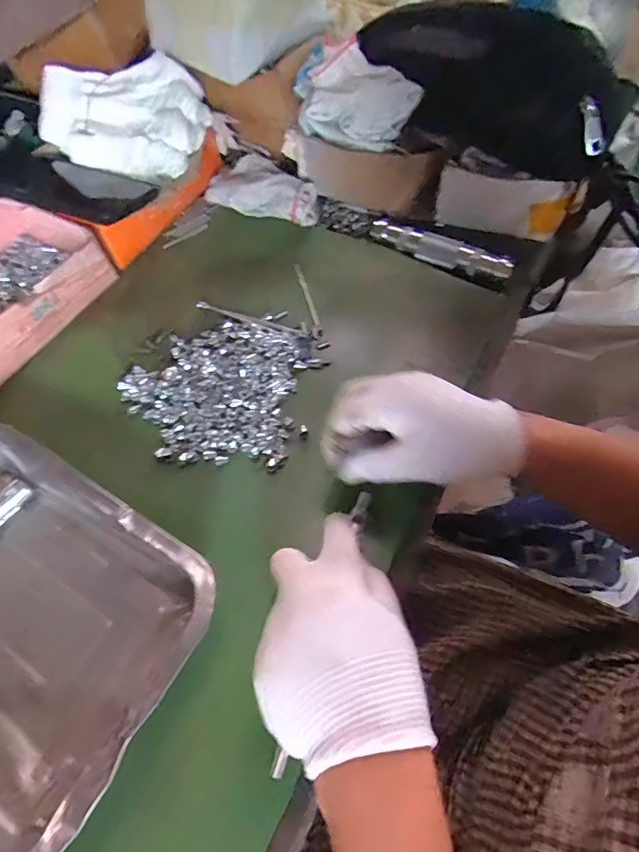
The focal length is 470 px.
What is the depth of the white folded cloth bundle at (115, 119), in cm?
47.2
